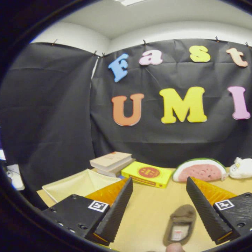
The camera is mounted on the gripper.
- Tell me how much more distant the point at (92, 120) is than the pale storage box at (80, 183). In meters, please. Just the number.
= 0.834
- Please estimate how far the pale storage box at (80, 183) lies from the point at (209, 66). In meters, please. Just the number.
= 1.243
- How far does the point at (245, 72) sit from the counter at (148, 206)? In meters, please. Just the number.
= 1.258
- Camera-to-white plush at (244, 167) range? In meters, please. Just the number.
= 0.285
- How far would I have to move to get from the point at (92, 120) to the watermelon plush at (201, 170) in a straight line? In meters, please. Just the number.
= 1.161
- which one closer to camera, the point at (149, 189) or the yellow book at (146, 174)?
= point at (149, 189)
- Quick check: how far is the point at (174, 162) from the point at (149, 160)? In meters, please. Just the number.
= 0.215
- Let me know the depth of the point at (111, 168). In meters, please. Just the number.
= 0.657
